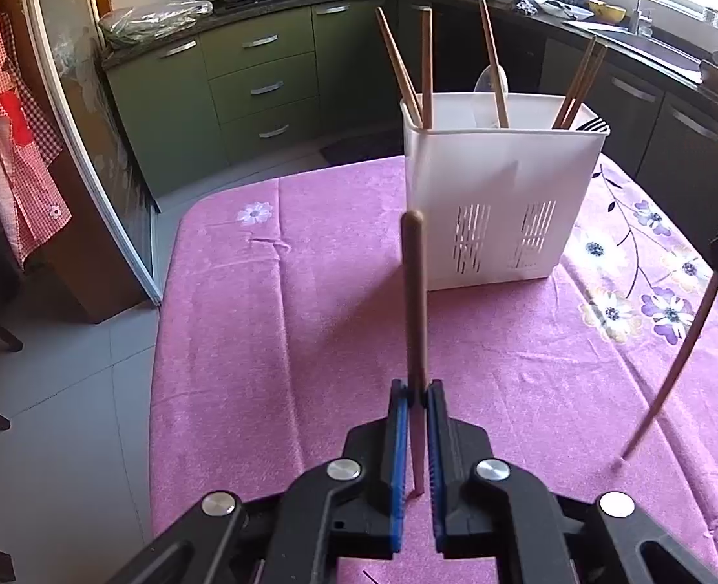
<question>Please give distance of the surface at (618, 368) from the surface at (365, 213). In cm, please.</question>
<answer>About 29.6cm</answer>
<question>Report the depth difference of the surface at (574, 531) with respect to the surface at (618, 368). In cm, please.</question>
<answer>About -21.5cm</answer>
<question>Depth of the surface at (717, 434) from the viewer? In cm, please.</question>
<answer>About 21.4cm</answer>
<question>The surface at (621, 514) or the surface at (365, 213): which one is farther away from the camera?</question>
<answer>The surface at (365, 213)</answer>
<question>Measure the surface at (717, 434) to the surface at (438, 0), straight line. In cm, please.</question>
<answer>About 157.7cm</answer>
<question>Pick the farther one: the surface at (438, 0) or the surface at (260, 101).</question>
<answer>The surface at (260, 101)</answer>
